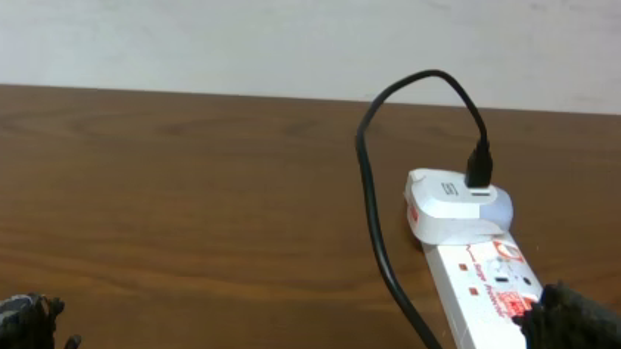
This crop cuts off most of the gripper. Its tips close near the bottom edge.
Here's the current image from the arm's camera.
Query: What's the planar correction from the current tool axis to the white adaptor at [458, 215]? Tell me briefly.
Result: Shift 4.7 inches to the right and 3.9 inches down.
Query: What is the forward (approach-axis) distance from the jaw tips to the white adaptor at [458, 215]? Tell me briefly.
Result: 8.5 inches more.
